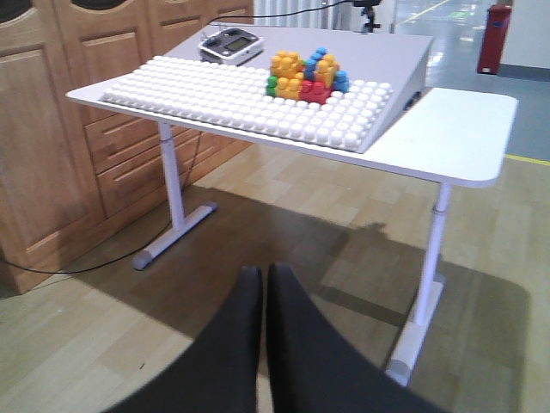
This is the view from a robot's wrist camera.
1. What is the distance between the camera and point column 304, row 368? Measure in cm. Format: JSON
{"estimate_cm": 7}
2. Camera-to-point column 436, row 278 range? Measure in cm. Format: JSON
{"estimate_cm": 145}
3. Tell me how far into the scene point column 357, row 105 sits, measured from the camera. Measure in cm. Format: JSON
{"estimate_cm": 94}
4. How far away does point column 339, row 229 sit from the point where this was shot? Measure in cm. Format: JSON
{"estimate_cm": 176}
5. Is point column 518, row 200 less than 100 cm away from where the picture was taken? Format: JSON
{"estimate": false}
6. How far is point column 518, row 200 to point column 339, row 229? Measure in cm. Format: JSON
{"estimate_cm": 88}
